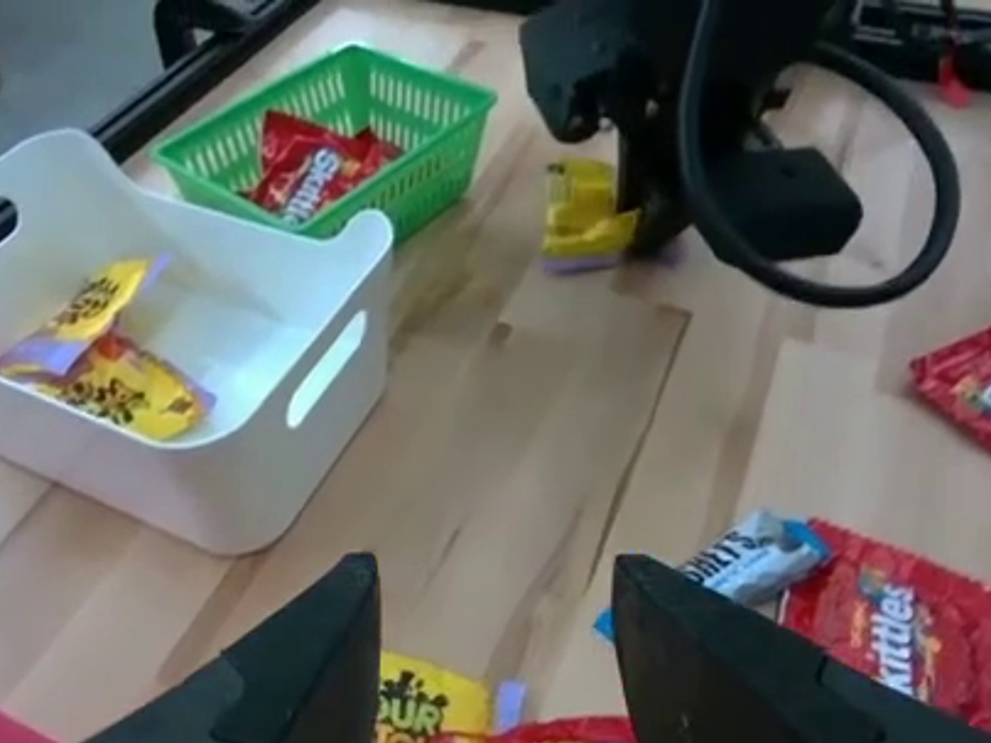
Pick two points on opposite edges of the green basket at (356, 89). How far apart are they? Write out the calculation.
Actual size ≈ 13.8 cm
Edges: (225, 109), (469, 182)
Size in pixels = √((469 − 225)² + (182 − 109)²) = 255 px
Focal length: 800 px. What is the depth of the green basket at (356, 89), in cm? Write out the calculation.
Distance = focal length × actual size / size in pixels = 800 × 13.8 / 255 = 43.3 cm
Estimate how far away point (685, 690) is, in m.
0.082
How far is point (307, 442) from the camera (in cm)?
30.6
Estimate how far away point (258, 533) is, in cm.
30.7
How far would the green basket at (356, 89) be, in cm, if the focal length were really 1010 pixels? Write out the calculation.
Distance = focal length × actual size / size in pixels = 1010 × 13.8 / 255 = 54.7 cm
